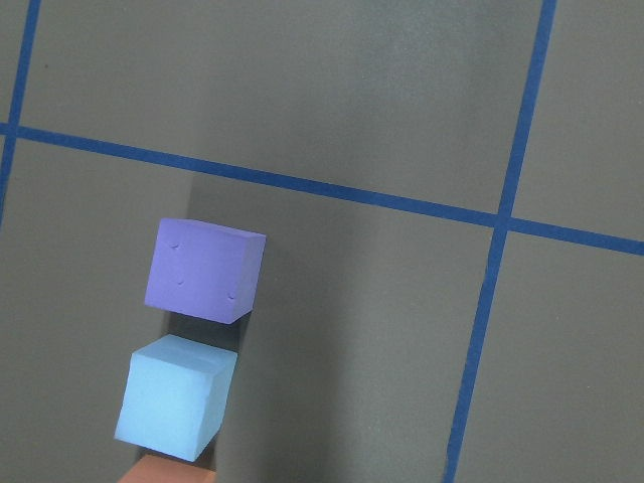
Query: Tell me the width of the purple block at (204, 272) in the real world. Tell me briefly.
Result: About 7.6 cm.
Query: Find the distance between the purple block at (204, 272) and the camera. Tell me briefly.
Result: Roughly 30.9 cm.
